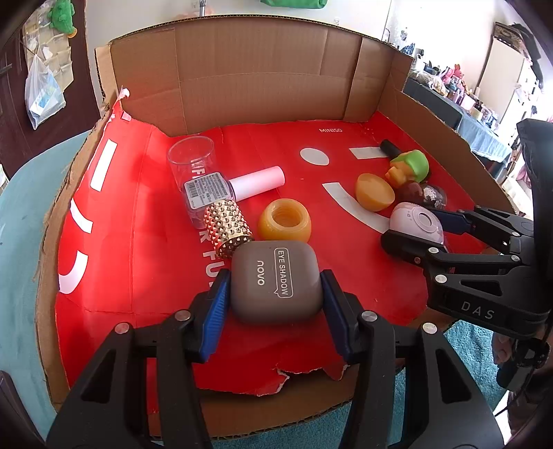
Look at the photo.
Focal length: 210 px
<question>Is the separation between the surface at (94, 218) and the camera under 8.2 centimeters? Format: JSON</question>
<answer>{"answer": false}</answer>
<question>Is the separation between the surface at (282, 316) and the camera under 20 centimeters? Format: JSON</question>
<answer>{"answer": true}</answer>
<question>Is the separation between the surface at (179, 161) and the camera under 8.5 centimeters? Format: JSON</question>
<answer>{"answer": false}</answer>
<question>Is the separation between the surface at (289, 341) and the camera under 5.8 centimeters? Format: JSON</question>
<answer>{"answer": false}</answer>
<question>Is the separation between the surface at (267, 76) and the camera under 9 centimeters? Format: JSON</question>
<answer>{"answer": false}</answer>
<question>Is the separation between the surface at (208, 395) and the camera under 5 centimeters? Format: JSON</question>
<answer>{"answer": false}</answer>
